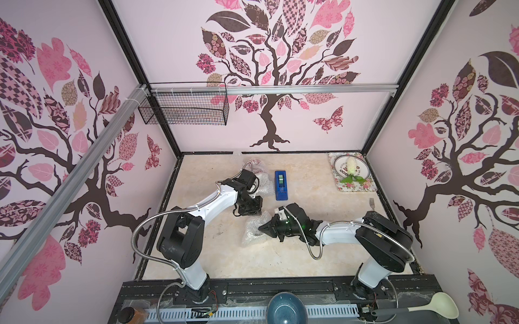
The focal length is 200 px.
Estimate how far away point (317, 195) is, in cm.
104.0
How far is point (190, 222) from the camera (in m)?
0.463
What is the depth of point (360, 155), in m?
1.205
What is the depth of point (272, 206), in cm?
99.1
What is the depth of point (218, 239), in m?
0.888
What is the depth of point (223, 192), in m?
0.603
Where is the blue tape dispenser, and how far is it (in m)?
(281, 187), 1.001 m
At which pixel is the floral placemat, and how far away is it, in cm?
(352, 173), 108.7 cm
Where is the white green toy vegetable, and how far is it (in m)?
(351, 161), 1.126 m
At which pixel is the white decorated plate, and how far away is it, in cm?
(362, 169), 113.1 cm
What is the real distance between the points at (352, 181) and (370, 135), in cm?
32.4
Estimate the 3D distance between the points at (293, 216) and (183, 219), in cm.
35.6
